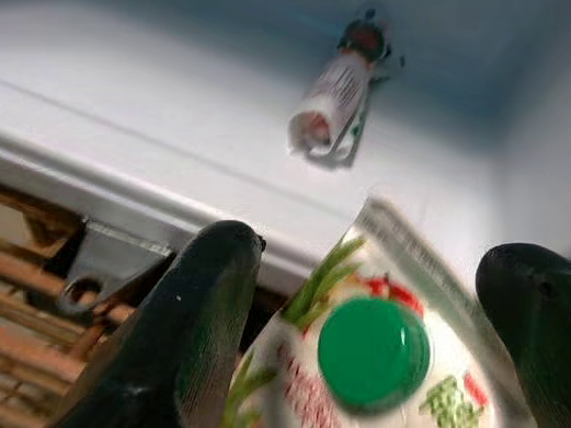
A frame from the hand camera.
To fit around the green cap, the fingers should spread twenty-six millimetres.
